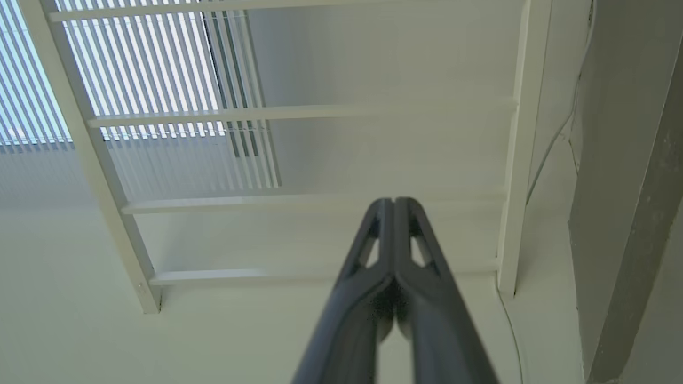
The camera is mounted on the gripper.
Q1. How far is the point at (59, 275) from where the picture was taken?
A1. 43.4 inches from the camera.

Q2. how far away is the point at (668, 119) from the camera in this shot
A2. About 23.6 inches.

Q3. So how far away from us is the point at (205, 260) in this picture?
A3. About 41.8 inches.

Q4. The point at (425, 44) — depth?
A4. The point at (425, 44) sits about 33.0 inches away.

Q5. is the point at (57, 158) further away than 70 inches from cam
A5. No.

